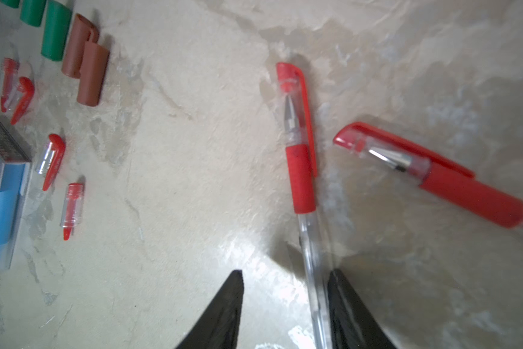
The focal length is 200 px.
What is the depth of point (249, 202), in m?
0.114
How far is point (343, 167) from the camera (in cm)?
9.5
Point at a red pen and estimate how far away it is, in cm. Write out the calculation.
Location: (448, 180)
Endpoints: (452, 202), (469, 169)
Size in pixels = sqrt((469 - 452)**2 + (202 - 169)**2) = 37 px
Real size ~ 1.4 cm
Depth = focal length * real size / size in pixels = 200 * 1.4 / 37 = 7.6 cm
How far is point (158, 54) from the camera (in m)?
0.134
